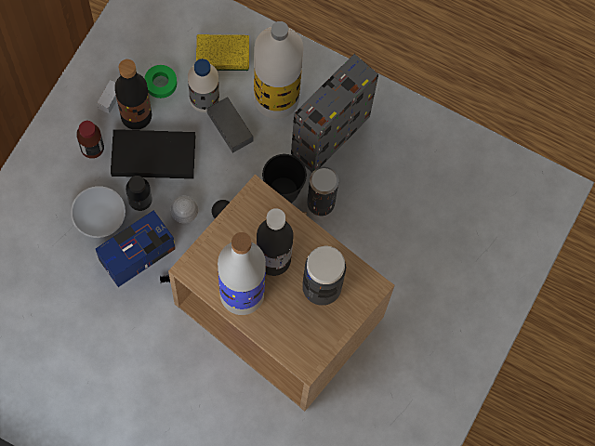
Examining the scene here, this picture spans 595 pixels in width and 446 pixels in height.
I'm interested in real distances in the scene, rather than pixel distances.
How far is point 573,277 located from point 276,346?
1310 mm

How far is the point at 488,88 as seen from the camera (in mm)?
3771

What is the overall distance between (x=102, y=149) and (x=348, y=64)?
0.51m

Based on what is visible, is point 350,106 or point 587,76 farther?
point 587,76

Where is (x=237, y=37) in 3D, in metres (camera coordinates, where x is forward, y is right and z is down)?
(2.913, -0.117, -0.361)

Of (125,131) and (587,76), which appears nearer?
(125,131)

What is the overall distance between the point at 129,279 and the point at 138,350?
136 mm

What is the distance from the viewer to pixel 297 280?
256.0 cm

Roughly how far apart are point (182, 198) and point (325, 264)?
0.46 meters

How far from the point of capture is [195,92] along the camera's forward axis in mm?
2804

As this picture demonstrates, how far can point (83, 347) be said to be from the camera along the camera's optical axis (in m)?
2.74

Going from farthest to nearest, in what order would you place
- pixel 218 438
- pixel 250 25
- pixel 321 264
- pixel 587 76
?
pixel 587 76, pixel 250 25, pixel 218 438, pixel 321 264

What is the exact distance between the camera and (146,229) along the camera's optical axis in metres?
2.73

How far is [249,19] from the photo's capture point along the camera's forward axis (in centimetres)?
295.2

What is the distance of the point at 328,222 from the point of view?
2829 mm

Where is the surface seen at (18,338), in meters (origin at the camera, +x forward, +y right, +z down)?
(2.742, -0.511, 0.212)

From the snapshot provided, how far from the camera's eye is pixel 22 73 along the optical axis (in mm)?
3223
